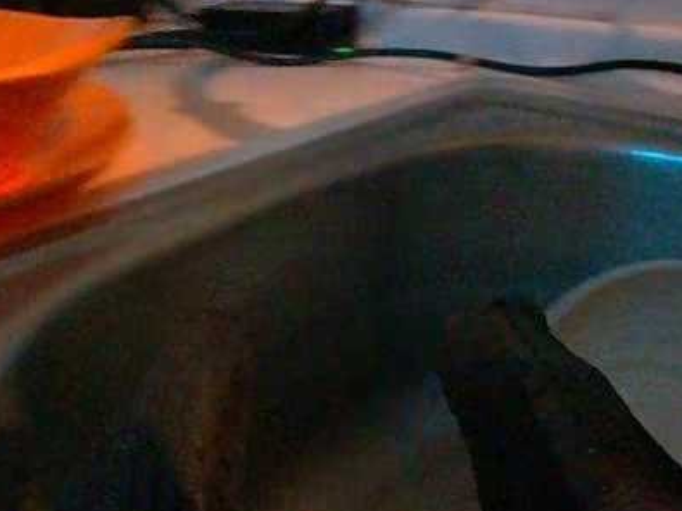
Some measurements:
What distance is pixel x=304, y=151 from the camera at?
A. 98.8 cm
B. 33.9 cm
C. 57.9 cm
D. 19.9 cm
B
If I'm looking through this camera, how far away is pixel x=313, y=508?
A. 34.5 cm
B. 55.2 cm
A
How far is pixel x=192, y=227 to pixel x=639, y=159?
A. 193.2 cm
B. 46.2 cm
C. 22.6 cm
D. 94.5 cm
C
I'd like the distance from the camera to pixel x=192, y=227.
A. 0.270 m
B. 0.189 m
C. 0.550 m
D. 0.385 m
A
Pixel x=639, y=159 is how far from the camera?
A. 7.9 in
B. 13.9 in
B
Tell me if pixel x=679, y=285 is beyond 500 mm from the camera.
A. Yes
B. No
B
